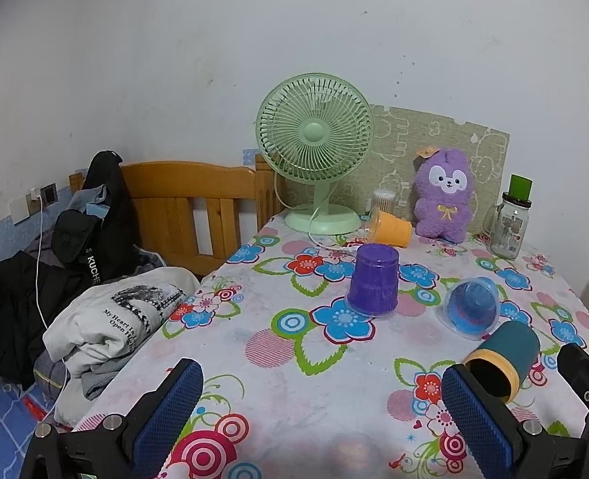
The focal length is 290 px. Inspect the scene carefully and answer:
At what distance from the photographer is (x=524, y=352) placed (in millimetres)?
203

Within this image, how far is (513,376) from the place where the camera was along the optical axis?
0.180 metres

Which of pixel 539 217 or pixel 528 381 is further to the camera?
pixel 539 217

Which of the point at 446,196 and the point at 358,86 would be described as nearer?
the point at 446,196

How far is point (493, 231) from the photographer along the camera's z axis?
529 mm

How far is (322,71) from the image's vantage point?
0.622m

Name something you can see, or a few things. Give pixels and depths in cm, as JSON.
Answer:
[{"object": "purple cup", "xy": [374, 280], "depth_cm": 33.2}, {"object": "blue cup", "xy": [474, 308], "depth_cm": 32.8}, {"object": "orange cup", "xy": [392, 229], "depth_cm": 51.9}]

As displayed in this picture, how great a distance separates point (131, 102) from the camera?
0.787m

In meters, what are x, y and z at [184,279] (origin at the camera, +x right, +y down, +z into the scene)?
(-0.276, 0.093, 0.676)

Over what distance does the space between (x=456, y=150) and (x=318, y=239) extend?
397 millimetres

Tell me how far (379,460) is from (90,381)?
503 mm

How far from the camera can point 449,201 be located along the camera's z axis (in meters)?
0.556

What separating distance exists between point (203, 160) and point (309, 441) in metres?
0.777

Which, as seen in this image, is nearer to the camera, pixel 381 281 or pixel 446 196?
pixel 381 281

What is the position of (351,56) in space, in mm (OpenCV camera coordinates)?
(124, -449, 588)

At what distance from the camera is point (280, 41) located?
0.614 metres

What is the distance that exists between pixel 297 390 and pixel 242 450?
0.082 m

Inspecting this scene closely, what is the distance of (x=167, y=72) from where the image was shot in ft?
2.350
